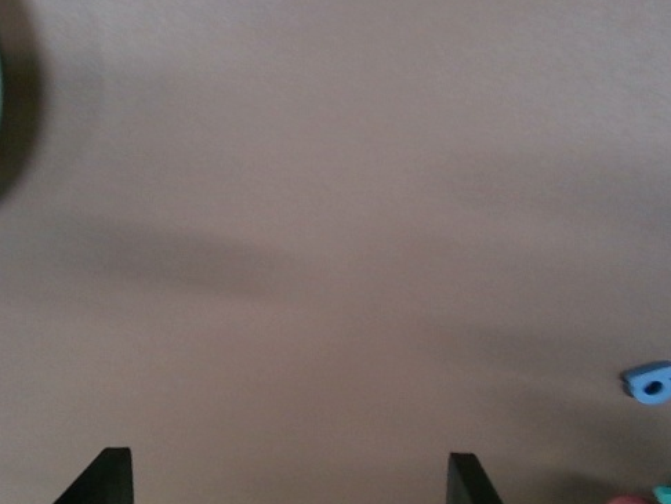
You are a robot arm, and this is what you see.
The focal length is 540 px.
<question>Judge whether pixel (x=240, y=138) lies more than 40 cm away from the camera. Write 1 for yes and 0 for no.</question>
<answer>0</answer>
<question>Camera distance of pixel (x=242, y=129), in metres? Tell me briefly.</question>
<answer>The distance between the lens and pixel (x=242, y=129) is 0.308 m.</answer>
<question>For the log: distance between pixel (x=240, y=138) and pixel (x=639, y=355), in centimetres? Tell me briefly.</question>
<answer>The Euclidean distance from pixel (x=240, y=138) to pixel (x=639, y=355) measures 27.8 cm.</answer>
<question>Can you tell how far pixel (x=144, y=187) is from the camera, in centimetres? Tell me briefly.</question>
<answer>The z-distance from the camera to pixel (x=144, y=187) is 32.3 cm.</answer>
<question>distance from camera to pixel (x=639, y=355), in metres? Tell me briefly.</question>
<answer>The camera is separated from pixel (x=639, y=355) by 0.333 m.</answer>
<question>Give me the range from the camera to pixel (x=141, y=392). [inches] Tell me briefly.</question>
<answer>The range from the camera to pixel (x=141, y=392) is 14.5 in.</answer>
